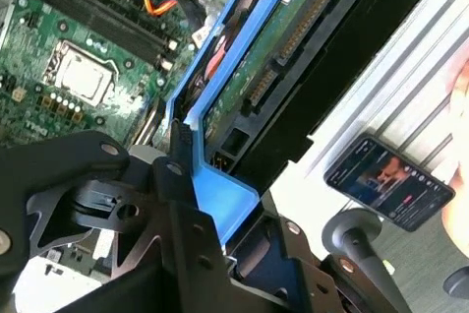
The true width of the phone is 0.078 m.
